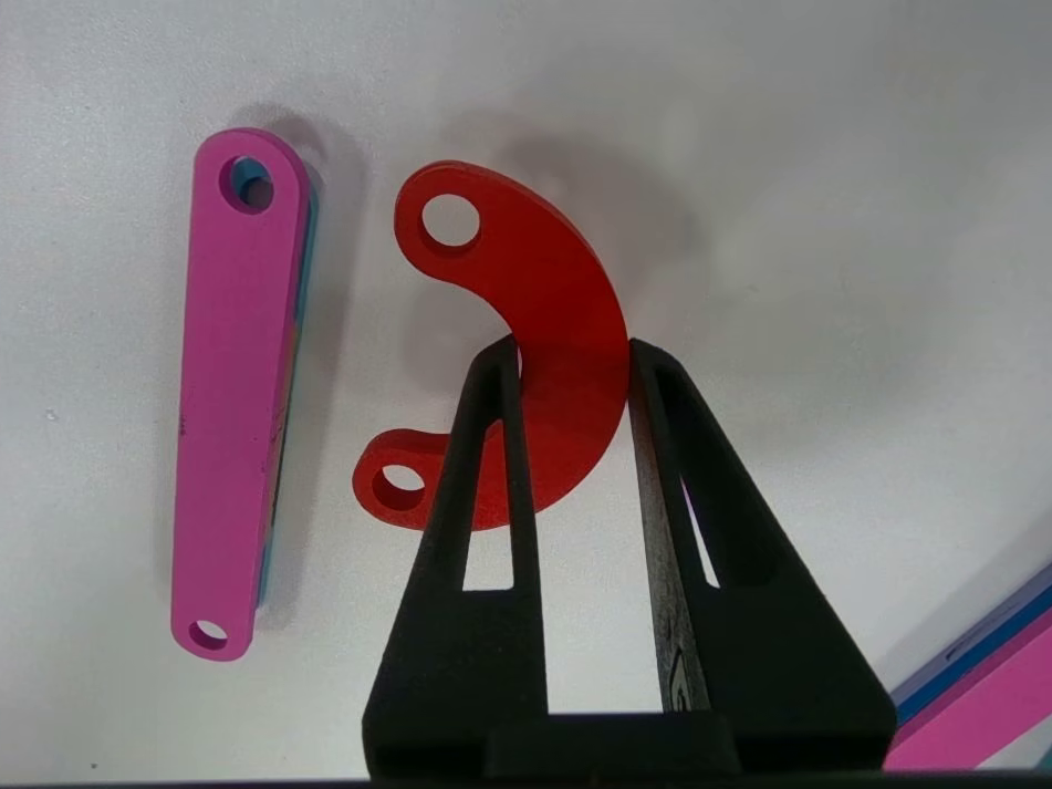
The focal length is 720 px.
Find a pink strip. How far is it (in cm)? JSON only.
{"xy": [245, 239], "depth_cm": 12.7}
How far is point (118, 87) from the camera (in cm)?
12.8
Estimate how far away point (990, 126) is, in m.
0.118
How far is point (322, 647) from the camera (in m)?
0.187
